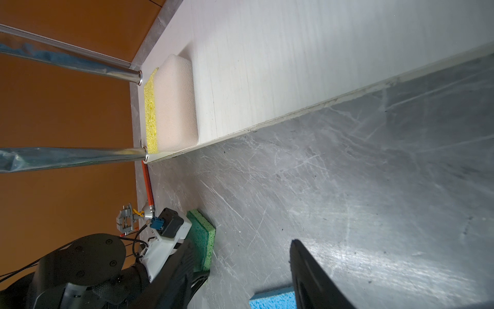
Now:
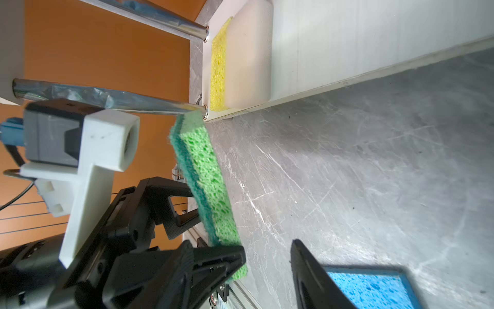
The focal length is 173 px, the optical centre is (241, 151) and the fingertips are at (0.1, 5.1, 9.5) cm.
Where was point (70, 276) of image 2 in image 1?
out of view
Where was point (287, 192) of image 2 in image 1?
[232, 224]
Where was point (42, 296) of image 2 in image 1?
out of view
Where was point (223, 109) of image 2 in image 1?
[160, 152]
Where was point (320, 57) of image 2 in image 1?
[229, 109]
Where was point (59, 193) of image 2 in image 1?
out of view
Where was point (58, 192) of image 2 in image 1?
out of view
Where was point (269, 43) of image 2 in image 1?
[191, 93]
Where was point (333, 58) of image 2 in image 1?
[237, 110]
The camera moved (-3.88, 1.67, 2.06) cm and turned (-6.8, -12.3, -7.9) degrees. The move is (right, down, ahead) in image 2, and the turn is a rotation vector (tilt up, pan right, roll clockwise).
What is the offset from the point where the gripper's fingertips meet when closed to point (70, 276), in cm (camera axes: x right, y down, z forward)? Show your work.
In image 1: out of view, so can't triangulate
Estimated depth ≈ 9.5 cm
Right of the camera ≈ -9.4 cm
Down from the camera ≈ 6.5 cm
From the fingertips = (right, down, depth) - fingertips = (-9.4, 6.5, 9.5) - (0.1, 5.1, 9.5) = (-9.5, 1.4, 0.0) cm
Between the fingers? no
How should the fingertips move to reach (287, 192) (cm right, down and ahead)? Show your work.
In image 1: (232, 224)
Lens distortion: small
Corrected for the turn = (232, 224) rotated by (6.8, 12.3, 7.9) degrees = (261, 202)
Disparity in x = 261 - 287 = -26 px
Pixels from centre = 261 - 241 = 20 px
Depth = (focal length · move right - pixels from centre · move ahead) / disparity = (173 · (-3.88) - 20 · 2.06) / (-26) = (-671.24 - 41.2) / (-26) = -712.44 / (-26) = 27.4 cm
Right of the camera ≈ 7.2 cm
Down from the camera ≈ 6.2 cm
From the fingertips = (right, down, depth) - fingertips = (7.2, 6.2, 27.4) - (0.1, 5.1, 9.5) = (7.1, 1.1, 17.9) cm
Between the fingers? no
